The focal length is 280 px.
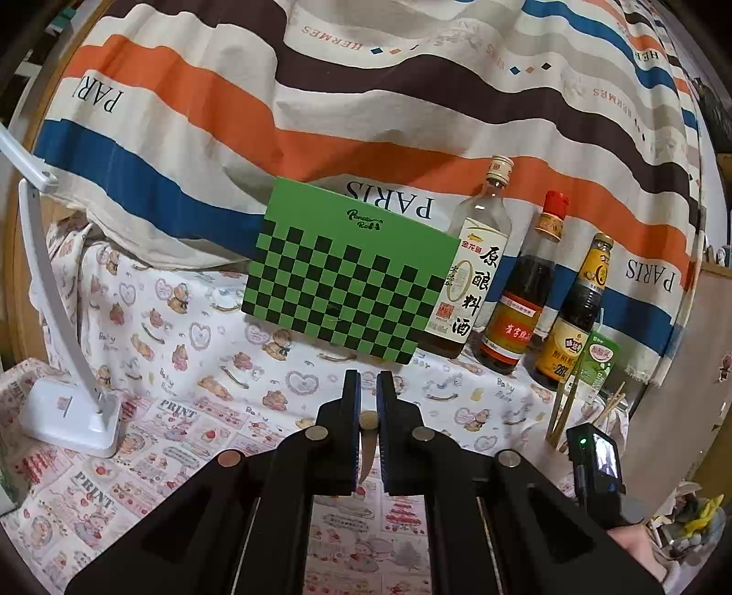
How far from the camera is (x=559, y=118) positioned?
271mm

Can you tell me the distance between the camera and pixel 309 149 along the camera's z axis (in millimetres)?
281

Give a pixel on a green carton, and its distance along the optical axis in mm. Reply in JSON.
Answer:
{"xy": [600, 366], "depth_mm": 328}

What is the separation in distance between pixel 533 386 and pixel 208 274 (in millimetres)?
450

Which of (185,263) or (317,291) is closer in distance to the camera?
(317,291)

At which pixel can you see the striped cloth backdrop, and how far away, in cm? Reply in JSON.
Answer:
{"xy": [320, 105], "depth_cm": 25.8}

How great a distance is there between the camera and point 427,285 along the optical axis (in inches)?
9.85

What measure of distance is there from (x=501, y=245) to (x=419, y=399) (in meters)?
0.203

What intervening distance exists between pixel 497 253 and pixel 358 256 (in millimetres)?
169

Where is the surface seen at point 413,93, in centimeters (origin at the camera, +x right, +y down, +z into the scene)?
(5.5, -23.6, 24.5)

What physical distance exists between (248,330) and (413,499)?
268mm

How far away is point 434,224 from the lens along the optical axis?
1.213ft

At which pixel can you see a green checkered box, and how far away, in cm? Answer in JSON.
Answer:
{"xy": [348, 284], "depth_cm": 24.9}

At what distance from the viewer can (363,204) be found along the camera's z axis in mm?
228

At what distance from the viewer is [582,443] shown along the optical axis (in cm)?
19.2

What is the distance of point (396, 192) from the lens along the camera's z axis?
1.216 ft

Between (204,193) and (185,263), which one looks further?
(185,263)

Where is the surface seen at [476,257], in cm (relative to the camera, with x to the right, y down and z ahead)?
(12.6, -5.4, 29.7)

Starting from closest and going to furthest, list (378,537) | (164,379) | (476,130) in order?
(378,537) → (164,379) → (476,130)

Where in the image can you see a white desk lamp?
(69,412)

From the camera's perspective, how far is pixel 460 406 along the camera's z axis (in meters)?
0.316
